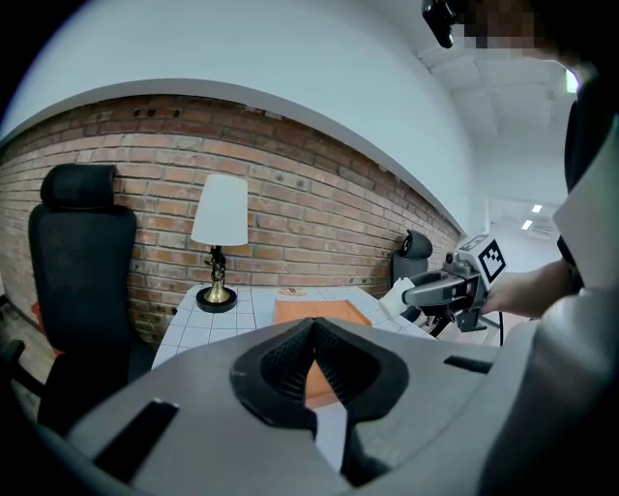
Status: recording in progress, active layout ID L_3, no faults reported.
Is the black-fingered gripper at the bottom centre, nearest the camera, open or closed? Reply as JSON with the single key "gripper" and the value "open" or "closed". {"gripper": "closed"}
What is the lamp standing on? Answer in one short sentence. The lamp is standing on the white table with a grid pattern.
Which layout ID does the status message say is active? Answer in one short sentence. The active layout ID is L_3.
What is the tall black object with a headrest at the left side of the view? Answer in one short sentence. It is a black office chair.
Let me know whether the point at (326, 375) is farther from the camera than 4.3cm. Return a boolean. true
